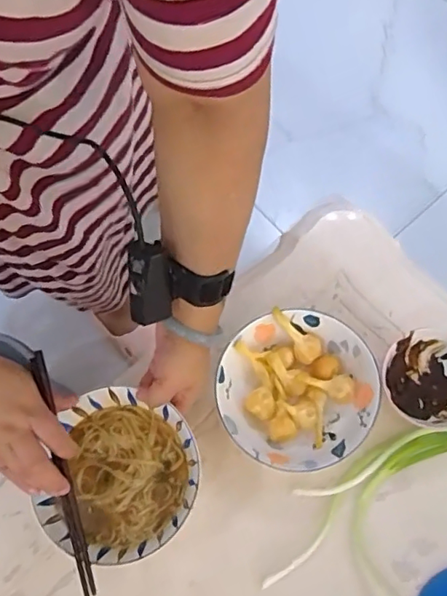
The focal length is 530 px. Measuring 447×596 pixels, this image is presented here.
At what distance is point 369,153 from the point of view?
1300mm

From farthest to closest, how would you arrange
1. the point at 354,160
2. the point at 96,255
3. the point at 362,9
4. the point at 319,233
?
the point at 362,9
the point at 354,160
the point at 96,255
the point at 319,233

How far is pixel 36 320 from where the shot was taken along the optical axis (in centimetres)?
124.2

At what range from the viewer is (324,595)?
539 mm

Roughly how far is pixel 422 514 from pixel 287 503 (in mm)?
153

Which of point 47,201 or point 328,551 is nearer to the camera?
point 328,551

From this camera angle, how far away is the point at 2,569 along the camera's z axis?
0.572m

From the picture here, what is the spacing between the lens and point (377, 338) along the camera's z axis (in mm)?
633

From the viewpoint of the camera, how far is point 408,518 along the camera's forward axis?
0.561 m

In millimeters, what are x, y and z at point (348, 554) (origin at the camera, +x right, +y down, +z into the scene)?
(137, 282, 551)

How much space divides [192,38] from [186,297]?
0.222 metres

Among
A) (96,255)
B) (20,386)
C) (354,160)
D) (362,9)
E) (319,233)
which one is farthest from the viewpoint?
(362,9)

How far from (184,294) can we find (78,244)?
300 millimetres

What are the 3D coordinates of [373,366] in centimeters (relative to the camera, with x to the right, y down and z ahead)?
(16.4, 7.5, 56.6)

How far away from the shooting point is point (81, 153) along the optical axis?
1.945ft

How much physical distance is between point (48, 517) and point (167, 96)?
0.424 m

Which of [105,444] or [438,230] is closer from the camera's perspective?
[105,444]

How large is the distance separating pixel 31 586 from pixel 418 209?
108.8 cm

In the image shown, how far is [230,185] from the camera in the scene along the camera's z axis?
0.417 meters

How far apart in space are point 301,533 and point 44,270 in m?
0.489

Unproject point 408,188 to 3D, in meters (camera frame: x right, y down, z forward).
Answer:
(0.437, -0.257, 1.252)

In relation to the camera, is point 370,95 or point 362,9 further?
point 362,9

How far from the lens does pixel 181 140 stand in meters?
0.406
